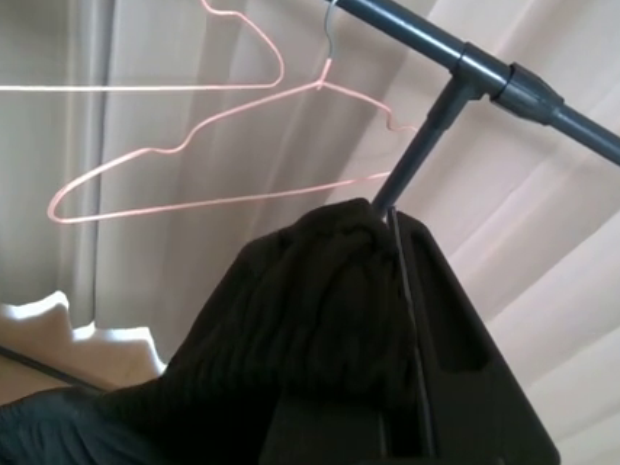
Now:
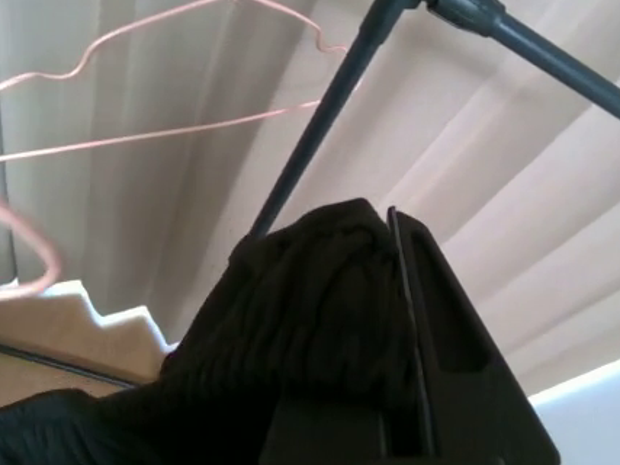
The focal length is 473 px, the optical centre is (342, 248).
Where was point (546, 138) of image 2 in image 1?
[608, 216]
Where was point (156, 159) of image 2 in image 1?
[230, 220]
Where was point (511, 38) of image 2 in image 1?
[569, 126]
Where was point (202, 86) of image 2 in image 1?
[278, 157]
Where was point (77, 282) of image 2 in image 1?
[145, 329]
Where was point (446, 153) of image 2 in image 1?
[505, 226]
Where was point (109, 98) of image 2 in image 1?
[196, 165]
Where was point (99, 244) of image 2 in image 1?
[170, 296]
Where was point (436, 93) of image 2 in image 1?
[496, 170]
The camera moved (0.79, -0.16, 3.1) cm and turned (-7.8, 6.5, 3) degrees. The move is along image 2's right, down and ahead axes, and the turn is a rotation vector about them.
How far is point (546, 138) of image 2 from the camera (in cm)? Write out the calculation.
Same point in image 1: (608, 216)
Lens distortion: small
Without the rotation = (608, 216) rotated by (7.8, -6.5, -3) degrees = (542, 142)
Disparity in x = 542 - 546 = -4 px, too small to triangulate
Depth by eye ≈ 69.3 cm
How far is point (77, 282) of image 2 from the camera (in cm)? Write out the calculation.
Same point in image 1: (145, 329)
Lens distortion: small
Without the rotation = (145, 329) rotated by (7.8, -6.5, -3) degrees = (85, 278)
Disparity in x = 85 - 77 = 8 px, too small to triangulate
Depth by eye ≈ 124.2 cm
